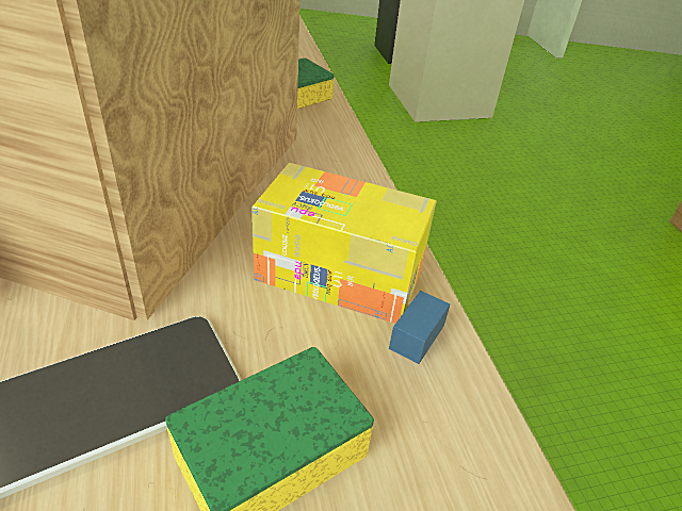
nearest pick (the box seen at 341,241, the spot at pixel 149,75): The spot at pixel 149,75
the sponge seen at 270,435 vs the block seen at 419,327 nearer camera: The sponge
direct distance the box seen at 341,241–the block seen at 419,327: 3 inches
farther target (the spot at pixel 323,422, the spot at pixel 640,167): The spot at pixel 640,167
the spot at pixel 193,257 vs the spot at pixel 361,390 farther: The spot at pixel 193,257
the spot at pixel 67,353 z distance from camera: 15 inches
